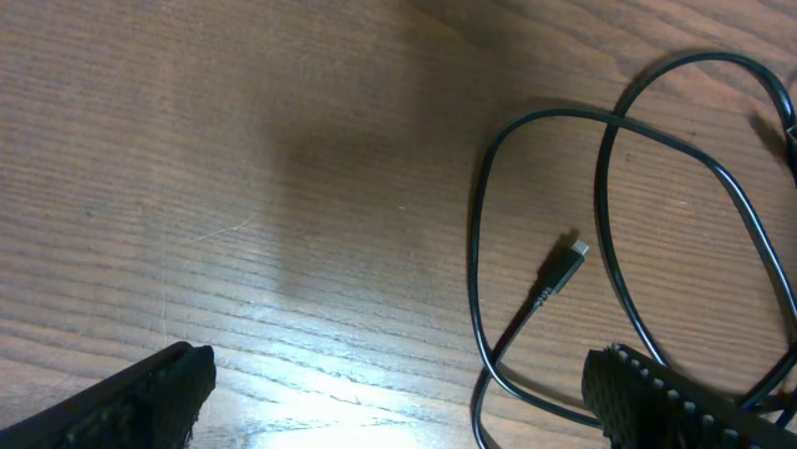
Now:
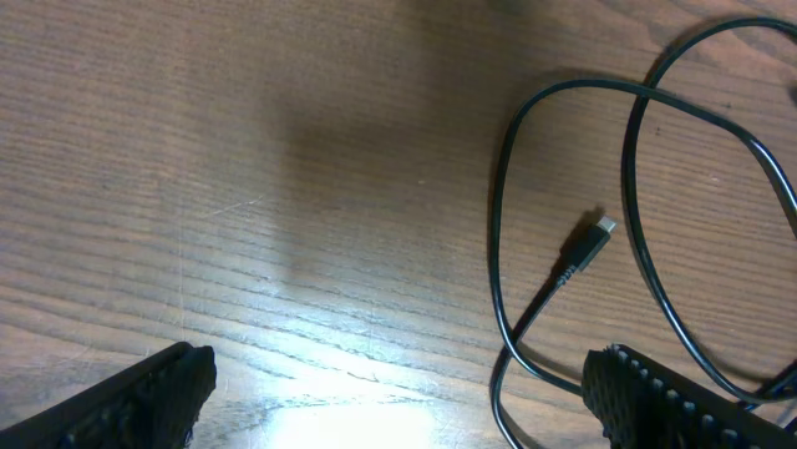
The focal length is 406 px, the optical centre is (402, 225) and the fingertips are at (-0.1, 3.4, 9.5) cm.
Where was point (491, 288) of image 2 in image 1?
[470, 310]
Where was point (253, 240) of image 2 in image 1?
[237, 265]
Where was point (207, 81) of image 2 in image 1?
[192, 111]
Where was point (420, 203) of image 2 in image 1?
[400, 229]
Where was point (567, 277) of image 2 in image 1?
[544, 298]
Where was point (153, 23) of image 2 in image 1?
[141, 54]
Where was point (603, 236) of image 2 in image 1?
[577, 258]
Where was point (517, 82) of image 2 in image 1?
[493, 112]
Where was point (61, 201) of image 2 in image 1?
[44, 228]
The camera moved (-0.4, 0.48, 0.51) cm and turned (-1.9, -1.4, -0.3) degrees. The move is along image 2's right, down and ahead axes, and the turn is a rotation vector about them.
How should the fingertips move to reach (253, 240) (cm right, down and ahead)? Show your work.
In image 1: (237, 265)
Lens distortion: small
Without the rotation = (237, 265) rotated by (1.9, 1.4, 0.3) degrees = (249, 250)
Shift in y = 250 - 240 = 10 px
Pixels from centre = 250 - 225 = 25 px
Depth = (focal length * move down - pixels from centre * move ahead) / shift = (406 * 0.48 - 25 * 0.51) / 10 = (194.88 - 12.75) / 10 = 182.13 / 10 = 18.2 cm
Right of the camera = (x - centre x) * depth / focal length = (253 - 402) * 18.2 / 406 = -6.7 cm
Down from the camera = (y - centre y) * depth / focal length = (240 - 225) * 18.2 / 406 = 0.7 cm
Offset = (right, down, depth) - fingertips = (-6.7, 0.7, 18.2) - (-0.1, 3.4, 9.5) = (-6.6, -2.7, 8.7) cm
Would the fingertips close on that exact spot? no
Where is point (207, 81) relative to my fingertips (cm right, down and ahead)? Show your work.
In image 1: (192, 111)
Lens distortion: small
Without the rotation = (192, 111) rotated by (1.9, 1.4, 0.3) degrees = (203, 97)
Shift in y = 97 - 81 = 16 px
Pixels from centre = 97 - 225 = -128 px
Depth = (focal length * move down - pixels from centre * move ahead) / shift = (406 * 0.48 - (-128) * 0.51) / 16 = (194.88 - (-65.28)) / 16 = 260.16 / 16 = 16.3 cm
Right of the camera = (x - centre x) * depth / focal length = (207 - 402) * 16.3 / 406 = -7.8 cm
Down from the camera = (y - centre y) * depth / focal length = (81 - 225) * 16.3 / 406 = -5.8 cm
Offset = (right, down, depth) - fingertips = (-7.8, -5.8, 16.3) - (-0.1, 3.4, 9.5) = (-7.7, -9.2, 6.8) cm
Would the fingertips close on that exact spot? no
